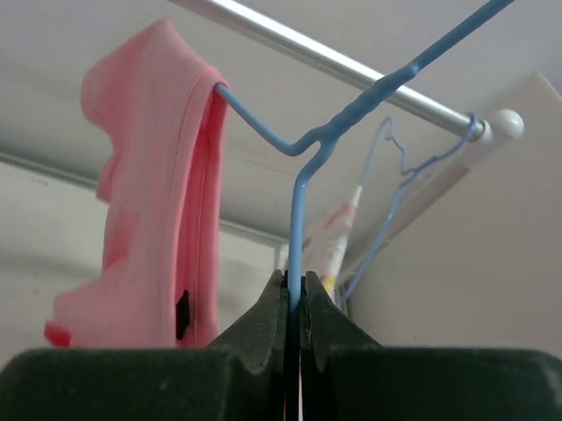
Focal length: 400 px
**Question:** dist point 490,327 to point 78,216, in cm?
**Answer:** Just about 68.7 centimetres.

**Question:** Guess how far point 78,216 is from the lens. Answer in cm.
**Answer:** 68.7 centimetres from the camera.

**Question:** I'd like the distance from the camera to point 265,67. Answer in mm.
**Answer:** It's about 622 millimetres away.

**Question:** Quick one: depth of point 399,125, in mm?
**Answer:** It's 709 millimetres away.

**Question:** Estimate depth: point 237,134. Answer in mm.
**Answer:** Its depth is about 718 millimetres.

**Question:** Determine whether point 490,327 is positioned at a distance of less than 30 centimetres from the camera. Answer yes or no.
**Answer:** No

